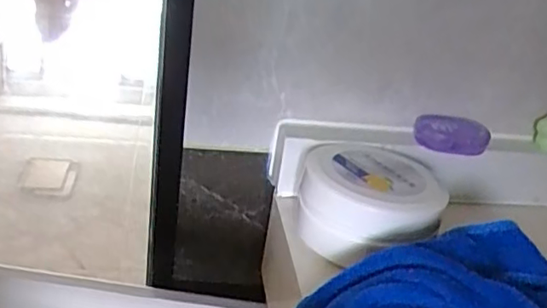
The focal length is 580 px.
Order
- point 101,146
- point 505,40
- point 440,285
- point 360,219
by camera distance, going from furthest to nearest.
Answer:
point 101,146 > point 505,40 > point 360,219 > point 440,285

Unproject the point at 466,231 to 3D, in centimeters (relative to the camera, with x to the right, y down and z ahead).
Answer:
(12.2, 4.9, 36.9)

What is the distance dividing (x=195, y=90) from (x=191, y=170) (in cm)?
7.1

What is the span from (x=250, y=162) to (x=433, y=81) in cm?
16.3

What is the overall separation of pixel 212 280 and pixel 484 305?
30.4 cm

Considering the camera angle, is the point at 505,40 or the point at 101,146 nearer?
the point at 505,40

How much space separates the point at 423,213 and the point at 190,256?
25.1 centimetres

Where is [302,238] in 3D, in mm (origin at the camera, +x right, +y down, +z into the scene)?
(21, 60, 414)

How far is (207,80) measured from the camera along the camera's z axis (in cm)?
49.6

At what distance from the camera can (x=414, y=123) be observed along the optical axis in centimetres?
49.9

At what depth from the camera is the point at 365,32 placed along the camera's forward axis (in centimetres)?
49.5

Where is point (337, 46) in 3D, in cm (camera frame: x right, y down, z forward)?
(5.6, -9.3, 50.6)

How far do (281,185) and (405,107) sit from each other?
12.2 centimetres

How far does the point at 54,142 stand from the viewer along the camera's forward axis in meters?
2.522

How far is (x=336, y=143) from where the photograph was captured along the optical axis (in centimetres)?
46.1

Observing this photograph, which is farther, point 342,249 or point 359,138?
point 359,138

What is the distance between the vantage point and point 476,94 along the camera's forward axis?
48.7 centimetres

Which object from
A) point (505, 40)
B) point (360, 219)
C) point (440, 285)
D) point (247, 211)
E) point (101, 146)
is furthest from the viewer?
point (101, 146)

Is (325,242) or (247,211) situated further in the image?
(247,211)

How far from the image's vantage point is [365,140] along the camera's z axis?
48.1cm

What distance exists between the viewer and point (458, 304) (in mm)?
309

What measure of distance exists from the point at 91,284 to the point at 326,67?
0.945ft

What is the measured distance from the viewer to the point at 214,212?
1.715 feet
